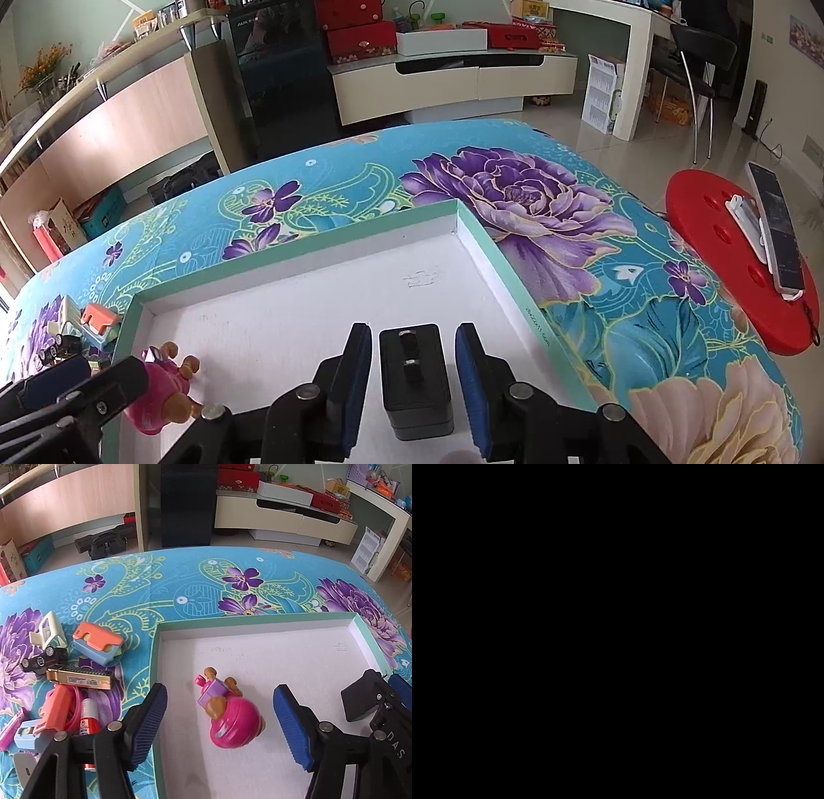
1. What's the camera's distance to the glue stick at <88, 715>? Report lengths in centimeters. Just the number.
16.2
2. Tell me how far into the scene the tray at <369, 637> sits, measured from the camera. Report lengths in centimeters. Just the number.
22.3
3. the camera and the toy puppy at <229, 713> less than 23 cm apart? Reply YES or NO.
YES
4. Let me know how far beyond point <354, 725> the toy car at <49, 634> sits along the viewing direction. Report lengths in centimeters. Just the number.
3.9
